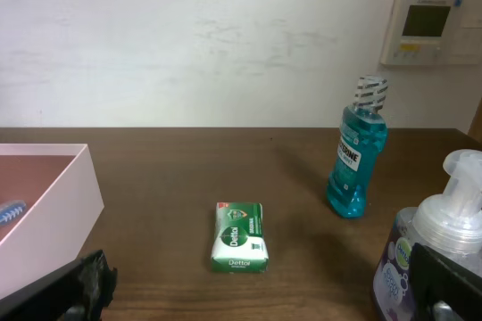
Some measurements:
(1) In the camera's view, which way would the teal mouthwash bottle near (363, 127) need to slide to line up with the green soap packet near (238, 255): right or left?
Options: left | right
Solution: left
(2) Would denying that the teal mouthwash bottle near (363, 127) is to the right of the green soap packet near (238, 255) be a mistake?
Options: yes | no
Solution: yes
(3) Which side of the pump bottle near (447, 226) is its near side to the gripper, left or right, as the camera sees it?
Options: left | right
Solution: left
(4) To close the horizontal gap between the pump bottle near (447, 226) and the gripper by moving only the pump bottle near (447, 226), should it be shifted left or right?
Options: left | right
Solution: left
